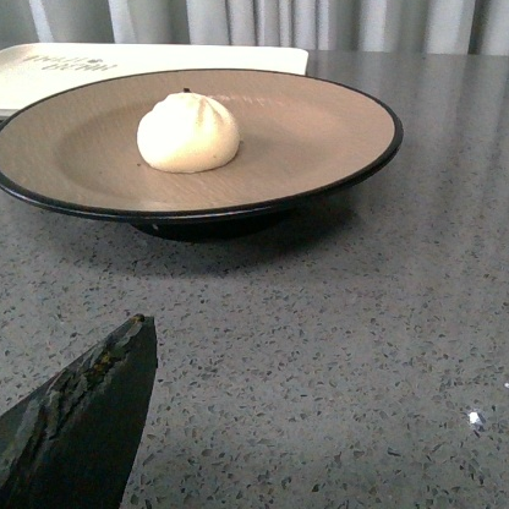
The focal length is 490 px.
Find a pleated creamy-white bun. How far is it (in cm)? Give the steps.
Position in the image: (190, 135)
Endpoints: (137, 132), (239, 132)
Size in the image = 239 − 137 = 102 px
Real size ≈ 5.7 cm
Depth = focal length × real size / size in the image = 490 × 5.7 / 102 = 27.4 cm
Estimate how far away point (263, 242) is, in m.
0.260
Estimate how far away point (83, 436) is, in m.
0.074
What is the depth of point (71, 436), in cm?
7.2
